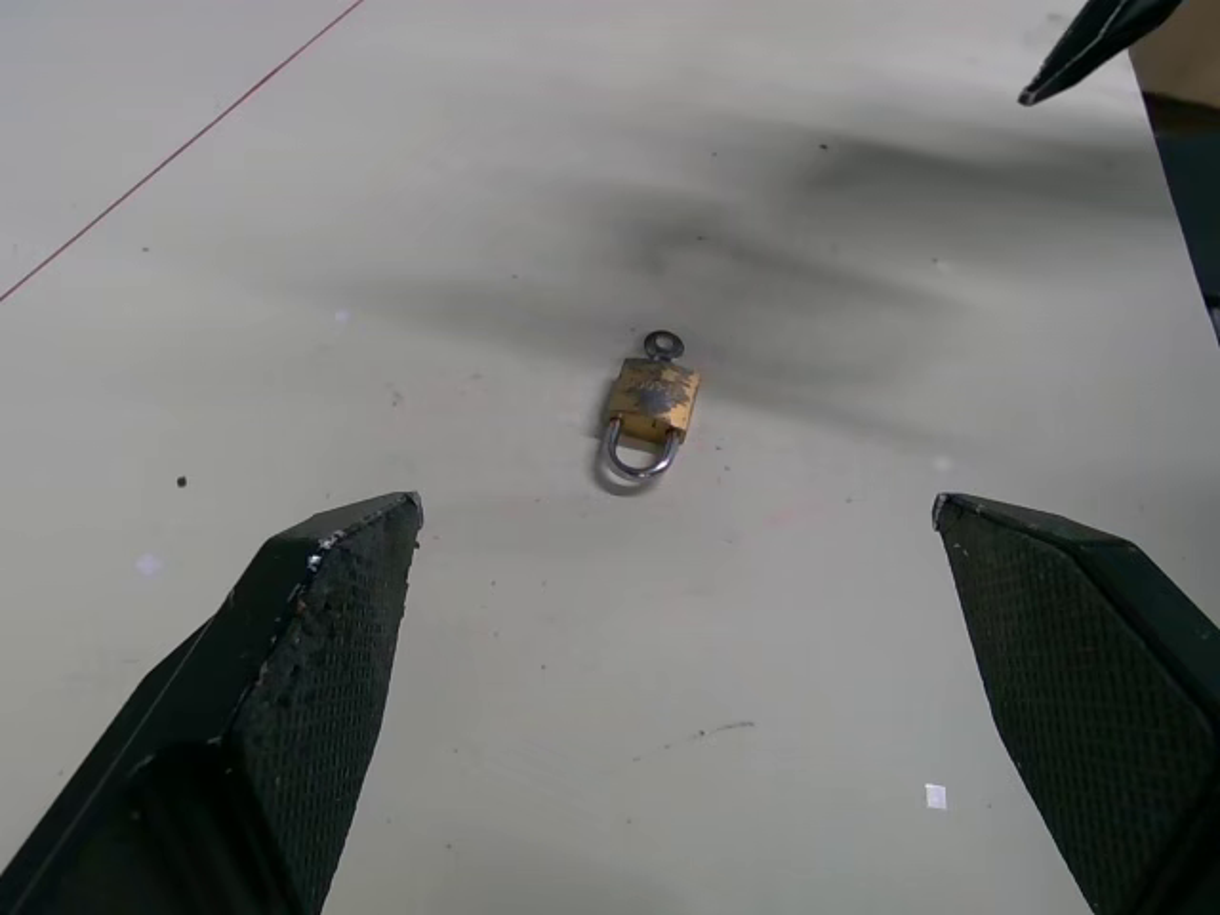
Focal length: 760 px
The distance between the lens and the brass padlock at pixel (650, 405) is 20cm.
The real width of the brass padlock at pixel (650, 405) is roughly 2cm.
